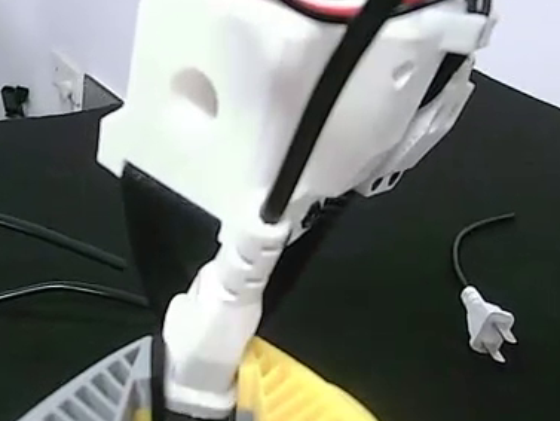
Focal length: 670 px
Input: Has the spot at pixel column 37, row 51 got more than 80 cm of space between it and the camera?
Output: yes
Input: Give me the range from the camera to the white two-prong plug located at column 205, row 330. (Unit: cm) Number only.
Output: 11.8
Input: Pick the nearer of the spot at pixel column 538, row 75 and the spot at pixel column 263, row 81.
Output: spot at pixel column 263, row 81
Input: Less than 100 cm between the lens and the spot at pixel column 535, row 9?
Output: yes
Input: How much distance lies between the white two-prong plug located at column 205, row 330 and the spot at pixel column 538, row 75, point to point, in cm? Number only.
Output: 70.4
